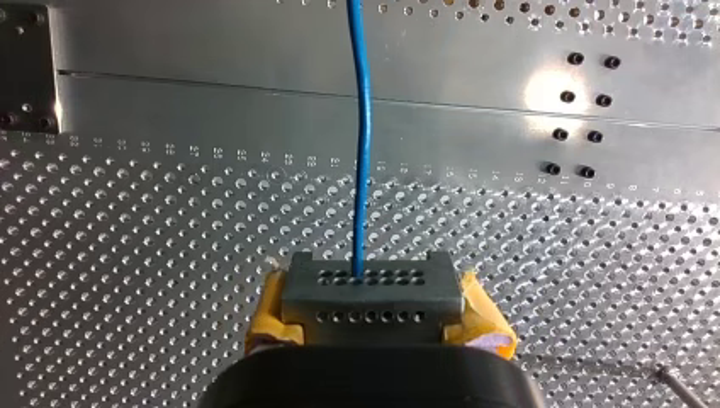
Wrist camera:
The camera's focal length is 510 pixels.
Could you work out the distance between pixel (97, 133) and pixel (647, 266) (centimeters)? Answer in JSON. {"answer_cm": 50}
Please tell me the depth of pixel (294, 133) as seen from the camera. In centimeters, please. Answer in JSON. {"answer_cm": 43}
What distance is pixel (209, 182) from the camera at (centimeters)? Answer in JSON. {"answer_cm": 44}
